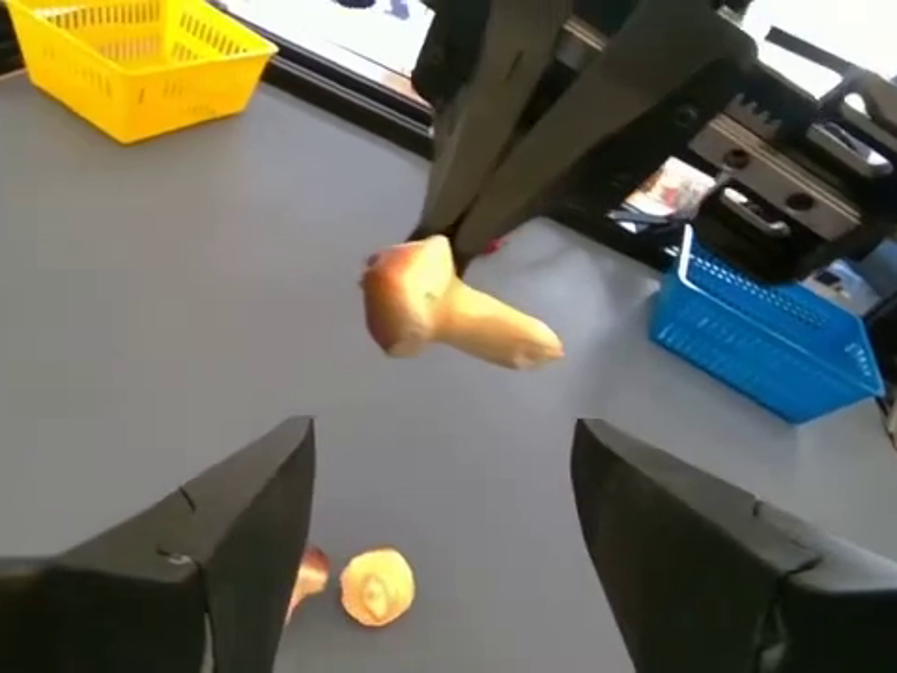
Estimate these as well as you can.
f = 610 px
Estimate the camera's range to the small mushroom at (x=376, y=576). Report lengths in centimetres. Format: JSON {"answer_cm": 23}
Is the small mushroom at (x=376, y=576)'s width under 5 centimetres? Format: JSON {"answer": true}
